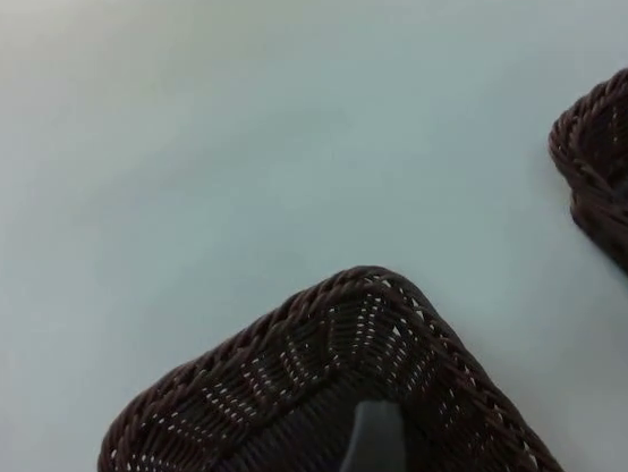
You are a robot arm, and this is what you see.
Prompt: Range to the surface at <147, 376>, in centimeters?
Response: 41.9

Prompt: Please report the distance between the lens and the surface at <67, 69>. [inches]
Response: 21.0

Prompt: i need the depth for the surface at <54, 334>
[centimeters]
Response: 43.2

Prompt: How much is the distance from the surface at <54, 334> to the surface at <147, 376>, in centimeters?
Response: 6.6

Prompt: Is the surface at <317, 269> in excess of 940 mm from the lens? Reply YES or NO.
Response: NO.

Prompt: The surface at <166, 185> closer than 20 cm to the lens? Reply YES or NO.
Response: NO.

